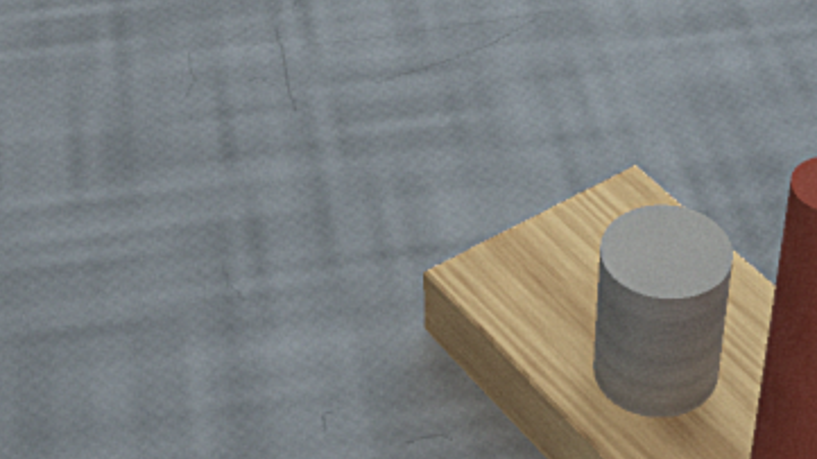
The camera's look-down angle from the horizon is 44 deg.
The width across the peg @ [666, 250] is 1.8cm.
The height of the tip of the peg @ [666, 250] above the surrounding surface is 2.4cm.
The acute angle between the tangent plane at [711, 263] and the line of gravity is 90 deg.
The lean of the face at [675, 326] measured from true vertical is 0 deg.
